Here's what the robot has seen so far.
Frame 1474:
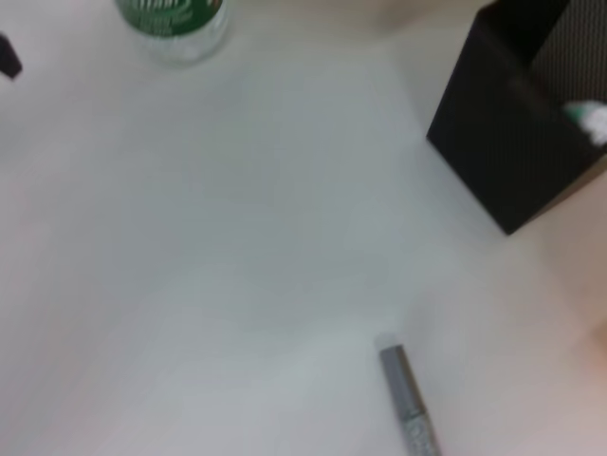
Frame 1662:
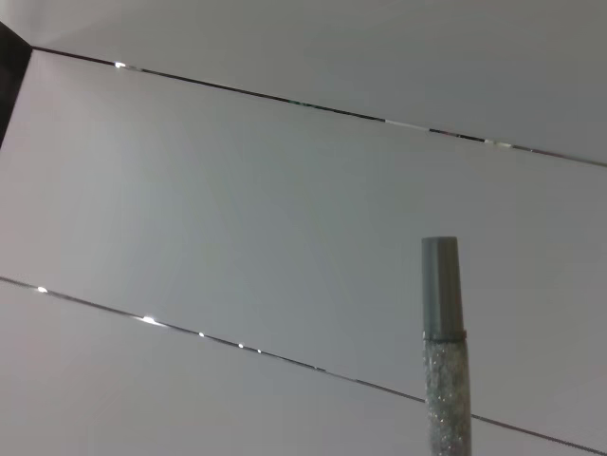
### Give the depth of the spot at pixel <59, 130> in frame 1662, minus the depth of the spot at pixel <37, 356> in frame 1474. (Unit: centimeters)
68.5 centimetres.

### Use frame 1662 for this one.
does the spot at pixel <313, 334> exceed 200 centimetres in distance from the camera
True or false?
False.

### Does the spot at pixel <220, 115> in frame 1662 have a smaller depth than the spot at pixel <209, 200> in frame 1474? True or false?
False.

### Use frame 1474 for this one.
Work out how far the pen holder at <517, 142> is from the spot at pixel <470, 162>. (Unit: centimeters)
4.7 centimetres.

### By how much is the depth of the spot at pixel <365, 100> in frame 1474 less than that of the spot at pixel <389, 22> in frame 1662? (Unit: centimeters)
40.8 centimetres.

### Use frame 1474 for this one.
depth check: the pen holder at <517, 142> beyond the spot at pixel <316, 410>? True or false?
False.

